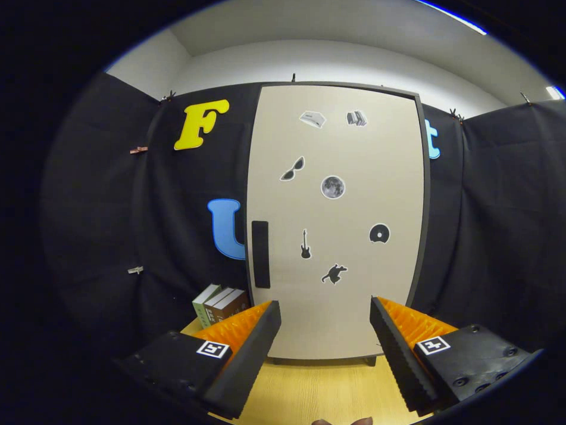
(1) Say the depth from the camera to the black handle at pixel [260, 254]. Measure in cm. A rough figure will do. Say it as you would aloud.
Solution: Forty centimetres.
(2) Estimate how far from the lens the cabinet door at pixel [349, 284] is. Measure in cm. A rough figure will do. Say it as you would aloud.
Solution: Thirty-six centimetres.
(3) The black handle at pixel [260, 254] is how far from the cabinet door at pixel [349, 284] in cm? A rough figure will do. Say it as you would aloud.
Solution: Twenty centimetres.
